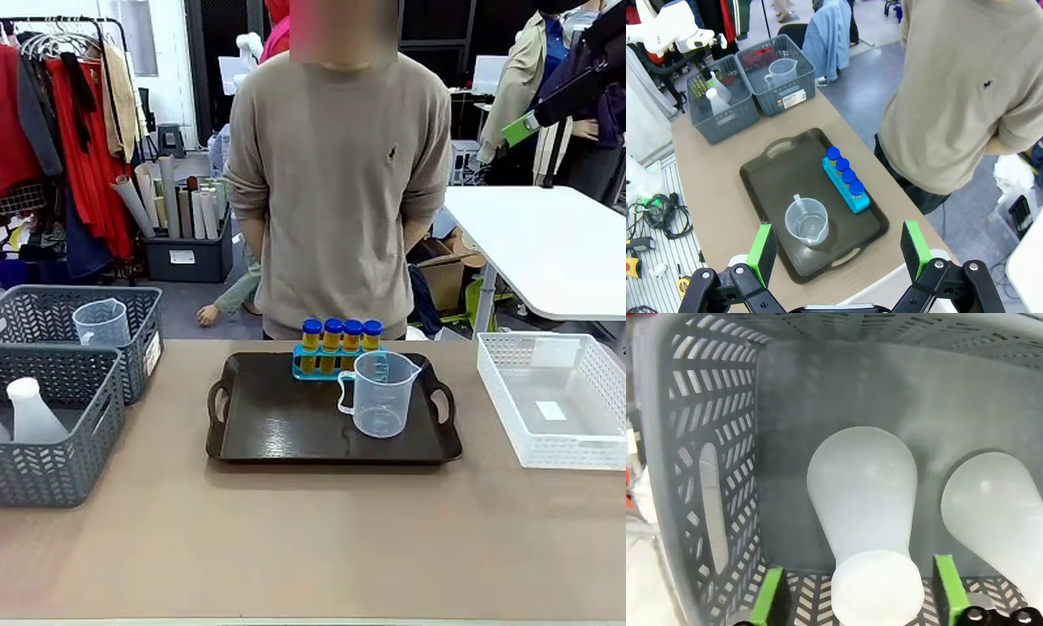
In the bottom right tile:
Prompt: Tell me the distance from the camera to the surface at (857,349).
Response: 21.0 cm

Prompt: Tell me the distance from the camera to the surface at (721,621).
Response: 17.8 cm

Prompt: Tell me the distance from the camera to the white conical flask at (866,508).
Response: 15.5 cm

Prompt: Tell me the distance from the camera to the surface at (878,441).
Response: 21.5 cm

